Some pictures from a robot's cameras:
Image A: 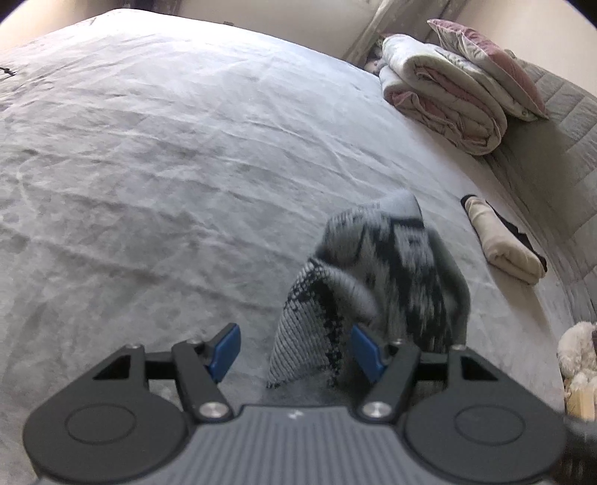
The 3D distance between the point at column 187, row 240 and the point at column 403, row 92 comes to thirty-six inches.
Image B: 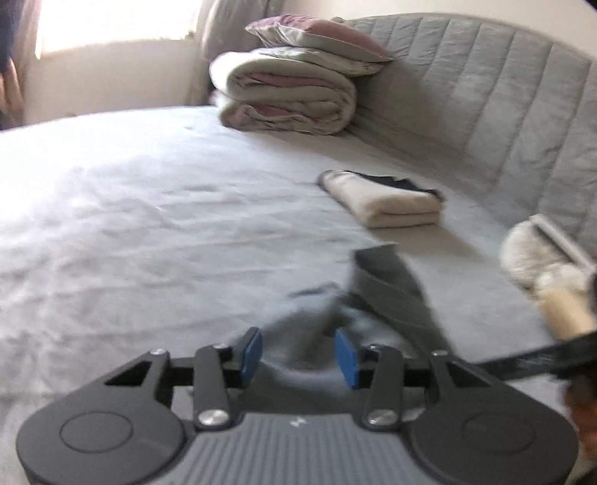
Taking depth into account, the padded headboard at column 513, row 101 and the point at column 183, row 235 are thirty-five inches apart.
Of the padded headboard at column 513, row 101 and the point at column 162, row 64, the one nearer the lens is the padded headboard at column 513, row 101.
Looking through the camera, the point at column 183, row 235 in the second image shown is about thirteen inches away.
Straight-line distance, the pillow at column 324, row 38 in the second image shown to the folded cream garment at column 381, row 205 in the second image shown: twenty-nine inches.
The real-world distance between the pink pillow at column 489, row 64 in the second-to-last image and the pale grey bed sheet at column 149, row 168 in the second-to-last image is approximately forty-two inches.
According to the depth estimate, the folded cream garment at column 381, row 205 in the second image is seventeen inches from the camera.
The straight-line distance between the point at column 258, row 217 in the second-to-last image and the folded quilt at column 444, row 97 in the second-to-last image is thirty-five inches.
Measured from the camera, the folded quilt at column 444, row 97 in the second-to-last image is twenty-nine inches away.
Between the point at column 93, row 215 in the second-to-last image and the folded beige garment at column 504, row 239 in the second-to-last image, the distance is twenty-three inches.
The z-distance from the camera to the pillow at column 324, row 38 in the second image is thirty-two inches.
